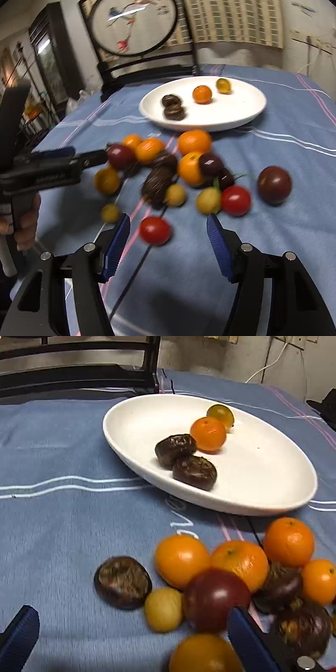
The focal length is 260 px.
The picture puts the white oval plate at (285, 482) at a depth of 29.5cm.
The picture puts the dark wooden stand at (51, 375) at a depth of 35.5cm.
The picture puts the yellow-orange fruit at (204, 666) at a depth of 10.9cm.
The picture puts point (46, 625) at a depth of 13.3cm.
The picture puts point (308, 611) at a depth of 13.9cm.
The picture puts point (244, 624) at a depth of 9.3cm.
